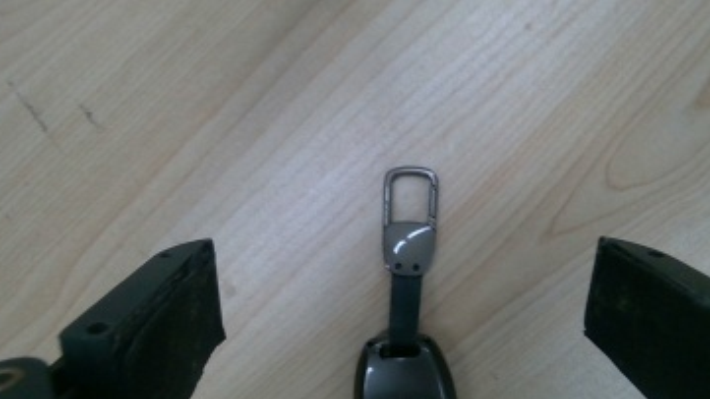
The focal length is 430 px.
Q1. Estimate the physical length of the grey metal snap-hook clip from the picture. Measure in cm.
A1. 4.3 centimetres

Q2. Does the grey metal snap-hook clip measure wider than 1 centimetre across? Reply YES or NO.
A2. YES

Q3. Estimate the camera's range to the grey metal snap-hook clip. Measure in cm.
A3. 16.7 centimetres

